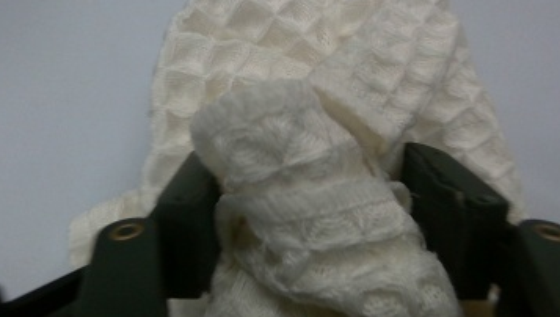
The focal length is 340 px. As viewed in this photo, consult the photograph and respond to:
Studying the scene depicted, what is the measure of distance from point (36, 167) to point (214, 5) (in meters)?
0.120

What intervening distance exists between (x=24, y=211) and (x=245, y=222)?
137 millimetres

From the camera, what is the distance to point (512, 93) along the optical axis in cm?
16.7

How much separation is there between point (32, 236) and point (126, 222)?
0.122 metres

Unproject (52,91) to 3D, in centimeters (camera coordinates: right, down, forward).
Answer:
(-11.6, -3.4, 17.5)

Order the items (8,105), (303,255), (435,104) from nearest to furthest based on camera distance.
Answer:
(303,255) → (435,104) → (8,105)

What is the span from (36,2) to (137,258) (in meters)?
0.198

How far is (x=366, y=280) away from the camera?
0.221 feet

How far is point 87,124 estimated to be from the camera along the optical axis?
0.562ft

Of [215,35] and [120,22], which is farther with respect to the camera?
[120,22]

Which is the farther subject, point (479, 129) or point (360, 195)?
point (479, 129)

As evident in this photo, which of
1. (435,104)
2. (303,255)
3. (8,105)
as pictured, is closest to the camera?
(303,255)

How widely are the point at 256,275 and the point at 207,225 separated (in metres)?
0.016

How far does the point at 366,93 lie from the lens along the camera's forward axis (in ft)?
0.282

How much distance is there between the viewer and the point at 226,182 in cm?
7.6

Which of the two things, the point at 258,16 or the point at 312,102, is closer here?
the point at 312,102

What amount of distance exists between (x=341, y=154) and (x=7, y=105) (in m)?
0.182

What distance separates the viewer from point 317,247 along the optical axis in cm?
6.8

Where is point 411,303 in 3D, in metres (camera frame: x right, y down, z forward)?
(0.026, 0.028, 0.066)

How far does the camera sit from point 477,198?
6.9cm

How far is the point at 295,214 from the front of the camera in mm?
69

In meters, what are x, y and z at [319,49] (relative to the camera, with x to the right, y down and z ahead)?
(0.014, -0.038, 0.118)

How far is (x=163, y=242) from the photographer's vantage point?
0.237 ft
